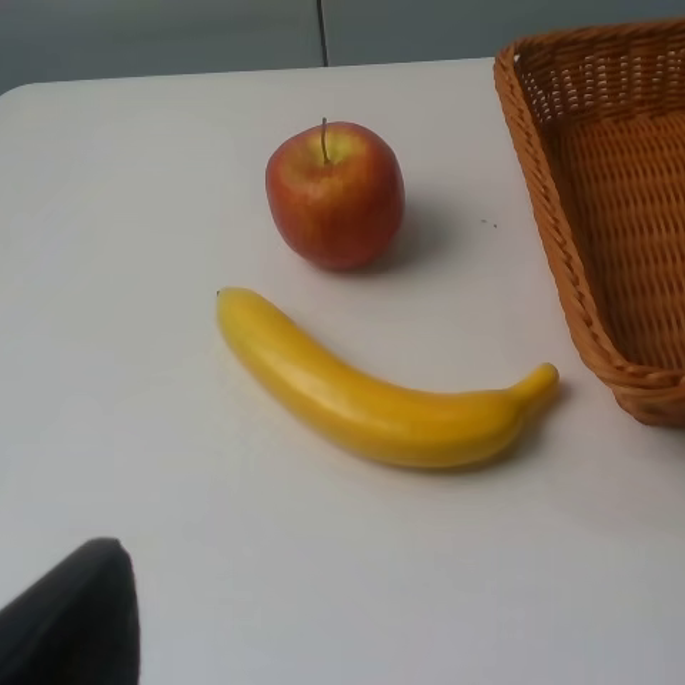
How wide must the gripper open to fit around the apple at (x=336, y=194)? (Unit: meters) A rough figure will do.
0.08 m
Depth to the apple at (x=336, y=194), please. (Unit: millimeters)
467 mm
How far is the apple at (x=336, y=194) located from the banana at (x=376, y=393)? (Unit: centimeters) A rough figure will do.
12 cm
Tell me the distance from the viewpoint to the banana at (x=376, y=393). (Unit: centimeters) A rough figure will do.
42 cm
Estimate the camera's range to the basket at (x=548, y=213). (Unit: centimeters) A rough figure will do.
45 cm
